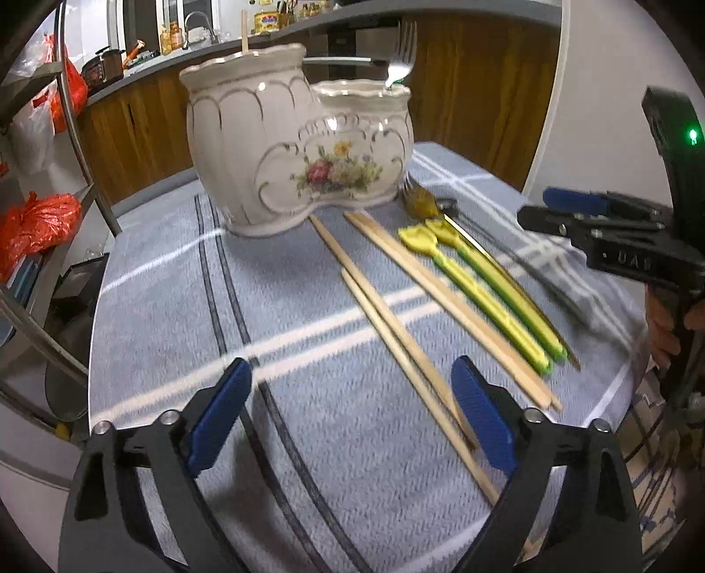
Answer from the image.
Question: What's the as-the-crow-flies distance from the ceramic holder @ (282, 150) to the spot at pixel (200, 269)? Answer in cm. Roughly is fine. Say it as you would aloud.
Answer: Ten centimetres.

Question: What depth would a depth sensor at the camera report for the ceramic holder @ (282, 150)? Answer in cm. Roughly is fine. Say it as you would aloud.
Answer: Fifteen centimetres.

Question: I need the actual distance from the spot at pixel (446, 512) to the spot at pixel (153, 123), not the on-screen one. Answer in cm. Roughly is fine. Say it as you would aloud.
Answer: One hundred seventy-one centimetres.

Question: Let me check the distance from the spot at pixel (442, 193) to the spot at pixel (410, 239). Answer in cm. Roughly is fine. Say it as you would aloud.
Answer: Nine centimetres.

